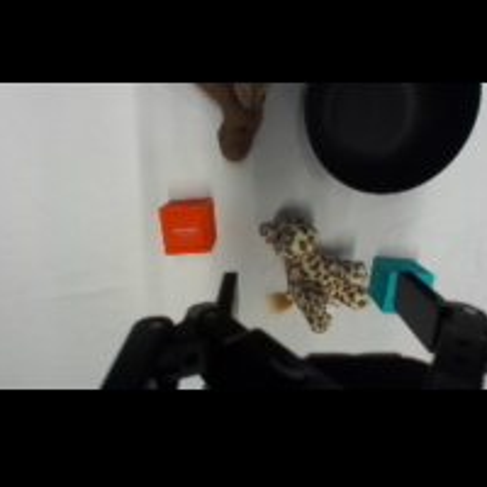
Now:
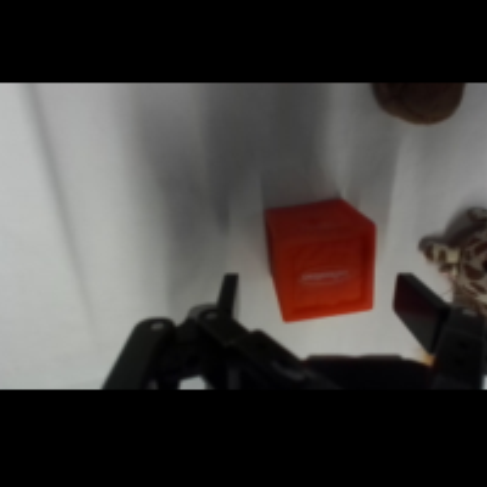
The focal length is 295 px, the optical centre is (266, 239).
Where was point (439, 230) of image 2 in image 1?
[270, 219]
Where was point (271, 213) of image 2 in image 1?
[172, 201]
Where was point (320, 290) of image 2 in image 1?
[183, 238]
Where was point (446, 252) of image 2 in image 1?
[268, 231]
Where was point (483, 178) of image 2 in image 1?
[290, 192]
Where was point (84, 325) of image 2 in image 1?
[69, 259]
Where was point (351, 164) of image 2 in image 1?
[216, 179]
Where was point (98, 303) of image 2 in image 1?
[78, 246]
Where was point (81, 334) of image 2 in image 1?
[67, 265]
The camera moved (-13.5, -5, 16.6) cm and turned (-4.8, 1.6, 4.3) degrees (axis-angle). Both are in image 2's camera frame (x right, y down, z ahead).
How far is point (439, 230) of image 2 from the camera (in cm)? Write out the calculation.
In image 1: (270, 219)
Lens distortion: small
Without the rotation = (270, 219) rotated by (4.8, -1.6, -4.3) degrees = (259, 194)
Shift in x = 259 − 439 = -180 px
Pixels from centre = 259 − 266 = -7 px
Depth = (focal length × move right − pixels from centre × move ahead) ÷ shift = (295 × (-13.5) − (-7) × 16.6) ÷ (-180) = (-3982.5 − (-116.2)) ÷ (-180) = -3866.3 ÷ (-180) = 21.5 cm
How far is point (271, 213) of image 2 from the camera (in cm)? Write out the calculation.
In image 1: (172, 201)
Lens distortion: small
Without the rotation = (172, 201) rotated by (4.8, -1.6, -4.3) degrees = (158, 183)
Shift in x = 158 − 271 = -113 px
Pixels from centre = 158 − 266 = -108 px
Depth = (focal length × move right − pixels from centre × move ahead) ÷ shift = (295 × (-13.5) − (-108) × 16.6) ÷ (-113) = (-3982.5 − (-1792.8)) ÷ (-113) = -2189.7 ÷ (-113) = 19.4 cm
